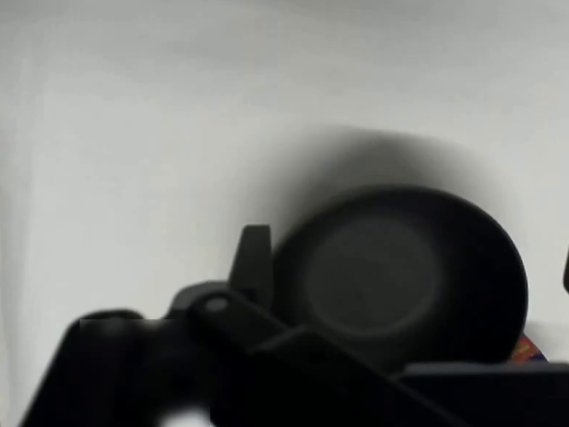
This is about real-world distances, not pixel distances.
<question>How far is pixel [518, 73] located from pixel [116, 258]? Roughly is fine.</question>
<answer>12 inches</answer>
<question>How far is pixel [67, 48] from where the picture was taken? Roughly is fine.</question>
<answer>15 inches</answer>
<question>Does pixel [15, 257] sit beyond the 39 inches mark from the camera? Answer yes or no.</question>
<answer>No</answer>
